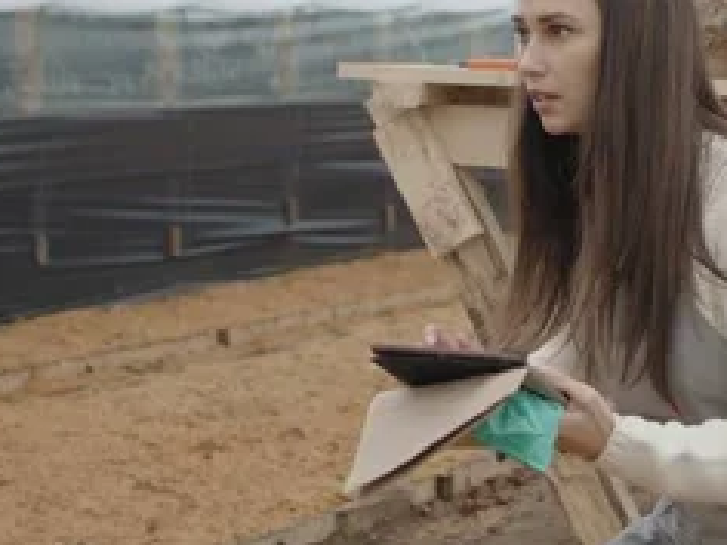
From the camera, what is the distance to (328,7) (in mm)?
14030

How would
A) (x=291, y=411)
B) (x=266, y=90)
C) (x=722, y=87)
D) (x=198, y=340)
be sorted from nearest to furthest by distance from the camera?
1. (x=722, y=87)
2. (x=291, y=411)
3. (x=198, y=340)
4. (x=266, y=90)

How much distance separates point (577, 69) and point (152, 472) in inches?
210

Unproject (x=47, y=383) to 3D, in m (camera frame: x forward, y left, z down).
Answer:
(9.38, 1.41, 0.49)

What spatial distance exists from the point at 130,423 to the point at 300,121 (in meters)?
5.67

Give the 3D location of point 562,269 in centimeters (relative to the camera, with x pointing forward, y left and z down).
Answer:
(256, -25, 0)

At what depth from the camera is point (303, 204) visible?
13.6m

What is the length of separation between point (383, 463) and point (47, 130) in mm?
9381

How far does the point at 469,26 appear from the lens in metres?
15.6

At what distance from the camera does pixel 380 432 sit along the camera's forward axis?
2.32 metres

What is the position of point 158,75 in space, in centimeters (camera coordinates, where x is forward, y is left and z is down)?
(1248, 122, -118)

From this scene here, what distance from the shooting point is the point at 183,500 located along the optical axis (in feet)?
23.5

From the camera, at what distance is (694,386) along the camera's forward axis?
2362 millimetres

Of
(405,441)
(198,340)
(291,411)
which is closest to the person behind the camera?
(405,441)

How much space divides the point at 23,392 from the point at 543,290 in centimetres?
680

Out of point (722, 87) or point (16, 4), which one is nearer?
point (722, 87)

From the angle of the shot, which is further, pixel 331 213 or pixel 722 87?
pixel 331 213

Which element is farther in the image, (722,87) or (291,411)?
(291,411)

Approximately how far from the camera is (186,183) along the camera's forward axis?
1245 centimetres

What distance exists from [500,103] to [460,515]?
120 inches

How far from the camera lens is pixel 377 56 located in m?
14.7

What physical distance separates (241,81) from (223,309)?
2.06 metres

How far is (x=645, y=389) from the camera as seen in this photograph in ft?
7.96
